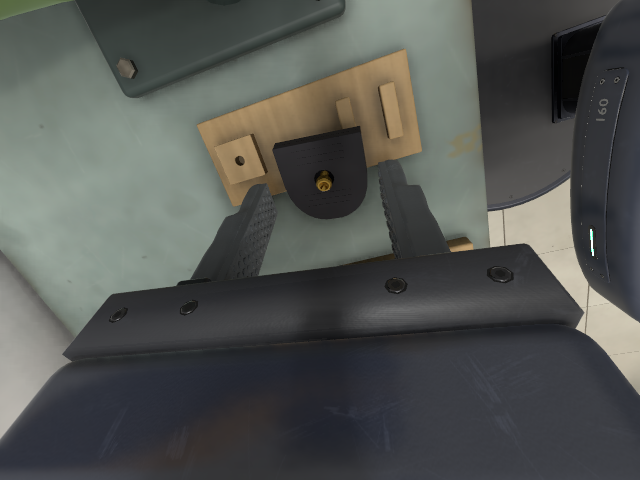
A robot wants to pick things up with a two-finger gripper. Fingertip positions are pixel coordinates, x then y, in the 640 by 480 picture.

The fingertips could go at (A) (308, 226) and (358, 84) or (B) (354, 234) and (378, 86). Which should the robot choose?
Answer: A

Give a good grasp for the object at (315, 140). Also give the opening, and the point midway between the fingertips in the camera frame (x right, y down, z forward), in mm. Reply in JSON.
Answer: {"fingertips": [[266, 176], [383, 154]], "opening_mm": 72, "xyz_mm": [2, -45, 172]}

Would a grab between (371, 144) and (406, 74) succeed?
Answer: No

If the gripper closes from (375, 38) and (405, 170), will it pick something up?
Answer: Yes

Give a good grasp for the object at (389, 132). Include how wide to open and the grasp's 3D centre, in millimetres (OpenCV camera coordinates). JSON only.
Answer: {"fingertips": [[377, 60], [398, 156]], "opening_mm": 52, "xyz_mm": [39, -73, 160]}

